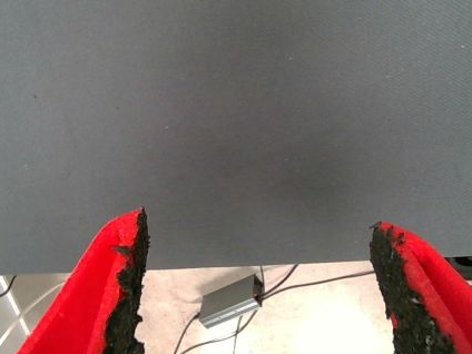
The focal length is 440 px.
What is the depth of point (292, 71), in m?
0.185
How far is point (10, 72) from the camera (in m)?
0.198
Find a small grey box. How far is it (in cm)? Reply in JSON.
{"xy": [236, 300], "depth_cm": 144.9}
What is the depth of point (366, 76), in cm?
18.2
